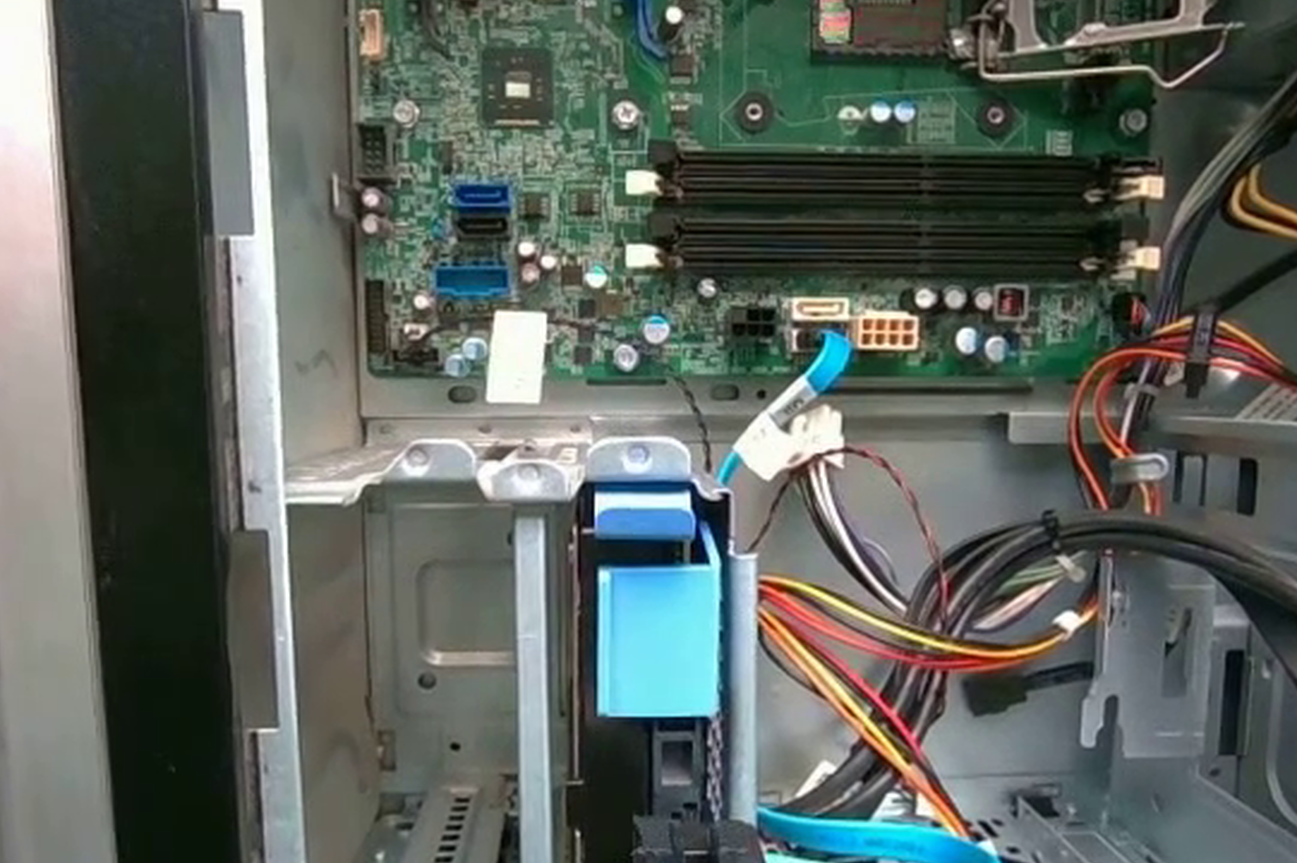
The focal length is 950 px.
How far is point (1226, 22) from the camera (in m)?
0.263
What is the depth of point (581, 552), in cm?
16.1
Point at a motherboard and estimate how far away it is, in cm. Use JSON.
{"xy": [698, 137], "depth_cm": 28.6}
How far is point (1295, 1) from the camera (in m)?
0.244
